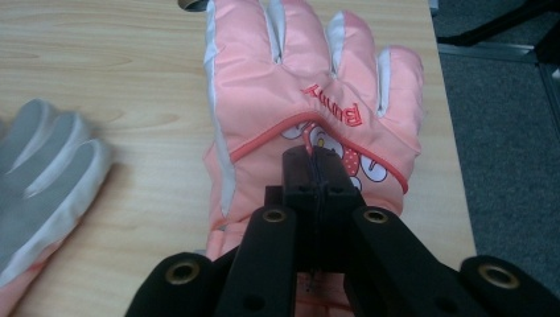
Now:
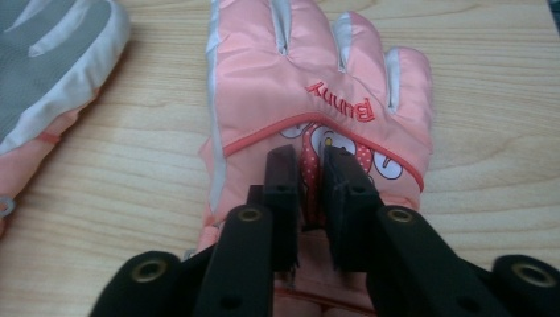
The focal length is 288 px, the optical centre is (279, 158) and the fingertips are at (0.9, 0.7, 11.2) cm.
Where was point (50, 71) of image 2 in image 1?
[42, 212]
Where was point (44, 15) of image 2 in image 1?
[40, 154]
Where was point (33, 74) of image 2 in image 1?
[27, 215]
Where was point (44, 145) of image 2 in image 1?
[32, 273]
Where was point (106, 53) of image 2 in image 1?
[88, 188]
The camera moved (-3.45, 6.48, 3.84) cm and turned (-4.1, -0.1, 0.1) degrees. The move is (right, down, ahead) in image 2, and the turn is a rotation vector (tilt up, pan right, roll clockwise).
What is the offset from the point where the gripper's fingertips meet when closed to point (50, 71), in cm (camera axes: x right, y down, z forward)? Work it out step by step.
Same point in image 1: (42, 212)
Lens distortion: small
With the camera's turn undone = (42, 212) rotated by (4.1, 0.1, -0.1) degrees = (45, 191)
Disparity in y = 191 - 71 = 120 px
Pixels from centre = 191 - 158 = 33 px
Depth = (focal length * move down - pixels from centre * move ahead) / disparity = (288 * 6.48 - 33 * 3.84) / 120 = (1866.24 - 126.72) / 120 = 1739.52 / 120 = 14.5 cm
Right of the camera = (x - centre x) * depth / focal length = (50 - 279) * 14.5 / 288 = -11.5 cm
Down from the camera = (y - centre y) * depth / focal length = (71 - 158) * 14.5 / 288 = -4.4 cm
From the fingertips = (right, down, depth) - fingertips = (-11.5, -4.4, 14.5) - (0.9, 0.7, 11.2) = (-12.4, -5.1, 3.3) cm
Is that point where the fingertips would close? no
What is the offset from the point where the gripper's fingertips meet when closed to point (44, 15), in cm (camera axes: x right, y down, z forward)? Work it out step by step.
Same point in image 1: (40, 154)
Lens distortion: small
With the camera's turn undone = (40, 154) rotated by (4.1, 0.1, -0.1) degrees = (40, 134)
Disparity in y = 134 - 15 = 119 px
Pixels from centre = 134 - 158 = -24 px
Depth = (focal length * move down - pixels from centre * move ahead) / disparity = (288 * 6.48 - (-24) * 3.84) / 119 = (1866.24 - (-92.16)) / 119 = 1958.4 / 119 = 16.5 cm
Right of the camera: about -13.6 cm
Down from the camera: about -8.3 cm
From the fingertips = (right, down, depth) - fingertips = (-13.6, -8.3, 16.5) - (0.9, 0.7, 11.2) = (-14.5, -9.0, 5.3) cm
Is that point where the fingertips would close? no
